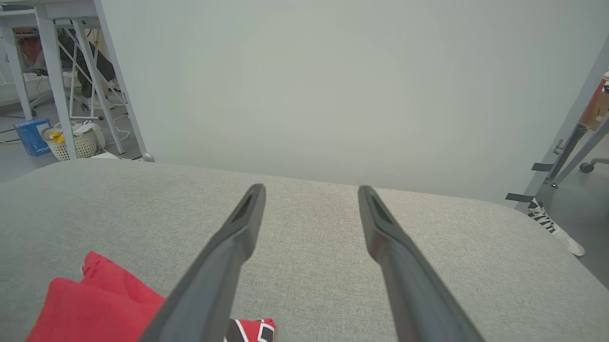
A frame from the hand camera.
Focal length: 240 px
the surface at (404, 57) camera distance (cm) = 45
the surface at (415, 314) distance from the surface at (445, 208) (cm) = 41
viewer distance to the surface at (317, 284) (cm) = 26
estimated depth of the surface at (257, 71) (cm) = 52
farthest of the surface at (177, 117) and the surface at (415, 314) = surface at (177, 117)
